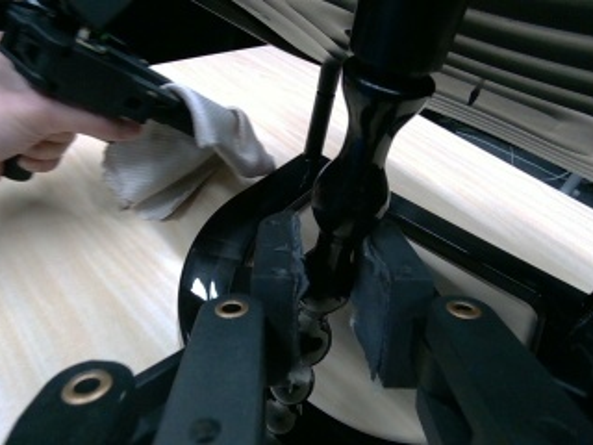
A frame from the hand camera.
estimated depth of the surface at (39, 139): 239 millimeters
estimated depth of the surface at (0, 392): 197 millimeters
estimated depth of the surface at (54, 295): 241 millimeters
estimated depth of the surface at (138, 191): 282 millimeters
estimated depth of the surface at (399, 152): 430 millimeters
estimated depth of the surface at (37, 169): 264 millimeters
